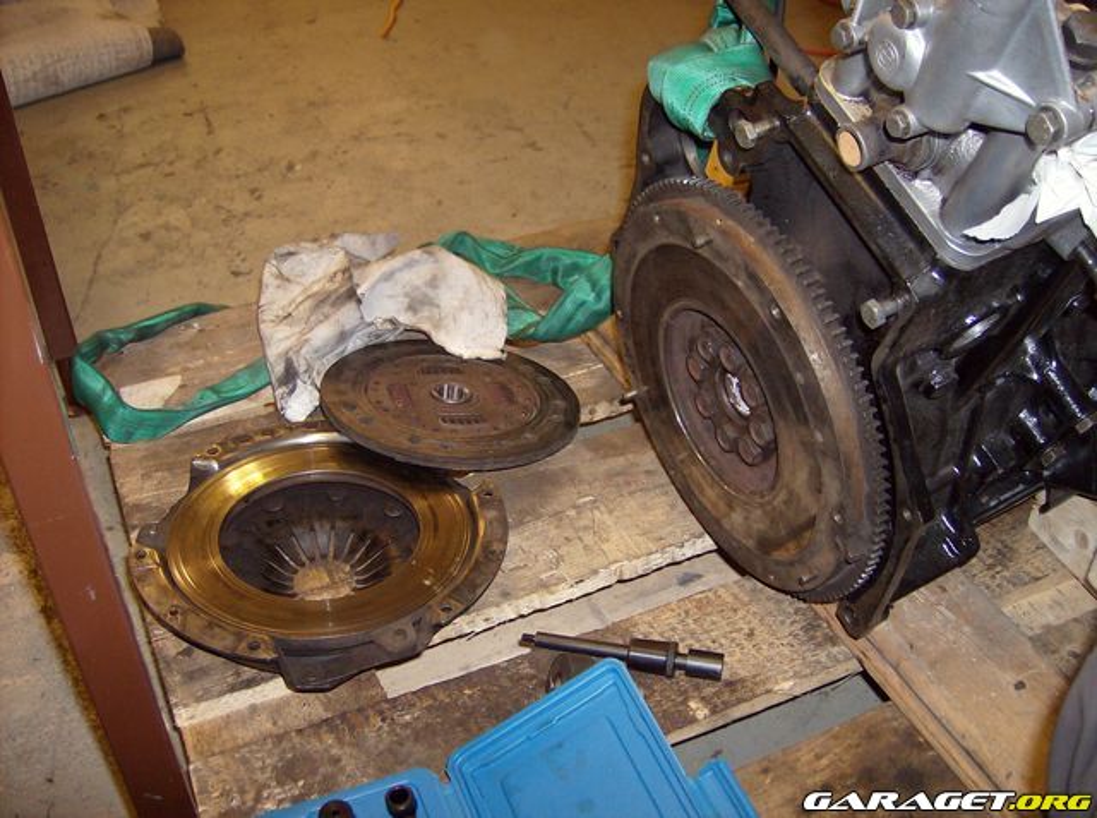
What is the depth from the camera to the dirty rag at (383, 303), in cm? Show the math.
Opposite edges: (258, 330), (508, 330)
Real size across the line of sight ≈ 22.3 cm
Size in the image = 508 - 258 = 250 px
Focal length ≈ 1140 px
Depth = focal length * real size / size in the image = 1140 * 22.3 / 250 = 101.7 cm
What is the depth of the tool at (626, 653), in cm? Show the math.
Opposite edges: (522, 633), (723, 668)
Real size across the line of sight ≈ 13.6 cm
Size in the image = sqrt((723 - 522)^2 + (668 - 633)^2) = 204 px
Depth = focal length * real size / size in the image = 1140 * 13.6 / 204 = 76.0 cm
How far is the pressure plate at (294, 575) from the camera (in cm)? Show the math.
Opposite edges: (169, 506), (459, 613)
Real size across the line of sight ≈ 22.4 cm
Size in the image = sqrt((459 - 169)^2 + (613 - 506)^2) = 309 px
Depth = focal length * real size / size in the image = 1140 * 22.4 / 309 = 82.6 cm
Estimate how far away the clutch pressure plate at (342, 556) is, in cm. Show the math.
Opposite edges: (171, 505), (461, 614)
Real size across the line of sight ≈ 22.4 cm
Size in the image = sqrt((461 - 171)^2 + (614 - 505)^2) = 310 px
Depth = focal length * real size / size in the image = 1140 * 22.4 / 310 = 82.4 cm
